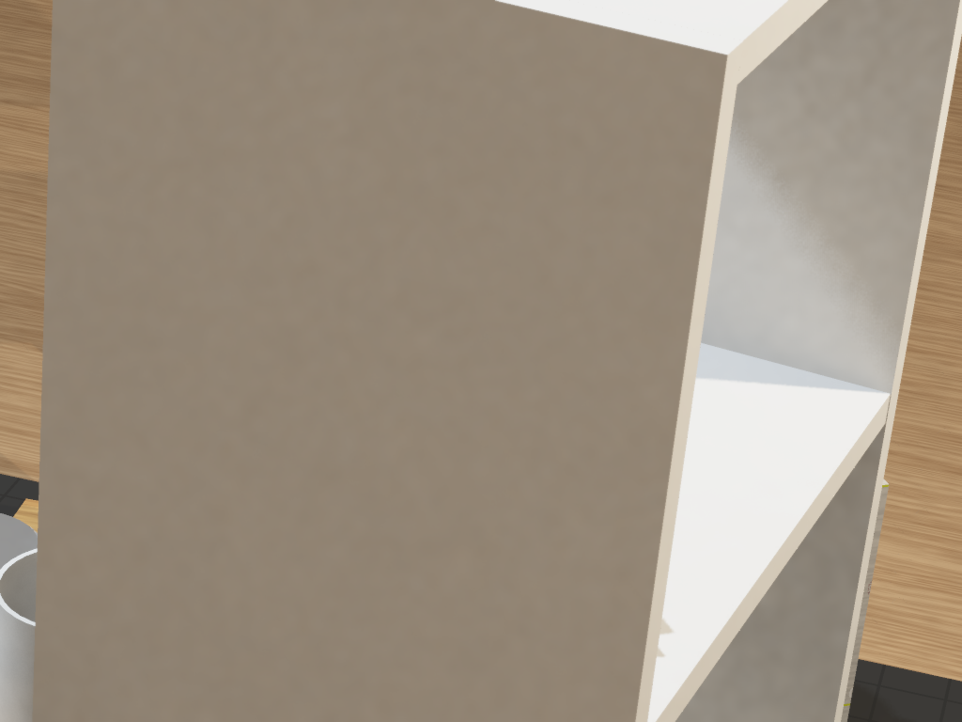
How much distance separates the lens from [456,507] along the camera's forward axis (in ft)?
3.558

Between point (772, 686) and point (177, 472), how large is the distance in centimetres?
45.8

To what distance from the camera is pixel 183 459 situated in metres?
1.127

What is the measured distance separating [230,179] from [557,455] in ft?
0.514

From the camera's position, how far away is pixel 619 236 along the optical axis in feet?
3.324

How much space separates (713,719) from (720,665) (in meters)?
0.033

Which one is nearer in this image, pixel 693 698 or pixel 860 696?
pixel 693 698

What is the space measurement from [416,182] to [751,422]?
1.180 ft

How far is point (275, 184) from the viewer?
1.062 m

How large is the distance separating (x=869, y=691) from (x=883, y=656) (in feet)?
5.400

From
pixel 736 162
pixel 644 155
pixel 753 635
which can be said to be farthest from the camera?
pixel 753 635

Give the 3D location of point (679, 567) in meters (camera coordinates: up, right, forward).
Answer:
(-0.087, 0.084, 1.227)

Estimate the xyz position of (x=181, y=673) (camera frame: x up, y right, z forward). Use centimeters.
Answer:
(-12.5, -12.0, 116.9)

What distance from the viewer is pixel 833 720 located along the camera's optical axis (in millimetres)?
1476

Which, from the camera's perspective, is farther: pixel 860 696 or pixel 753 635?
pixel 860 696

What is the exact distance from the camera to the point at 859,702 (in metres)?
1.705

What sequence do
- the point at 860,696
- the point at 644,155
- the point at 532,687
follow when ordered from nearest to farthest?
the point at 644,155 < the point at 532,687 < the point at 860,696

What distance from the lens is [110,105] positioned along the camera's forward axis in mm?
1078

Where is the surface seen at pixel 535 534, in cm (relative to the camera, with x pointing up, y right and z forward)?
(-6.4, 2.0, 107.5)

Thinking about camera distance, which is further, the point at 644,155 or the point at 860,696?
the point at 860,696

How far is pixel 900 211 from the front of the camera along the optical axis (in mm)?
1355

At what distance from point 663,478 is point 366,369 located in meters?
0.119

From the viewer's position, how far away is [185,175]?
1.076 metres
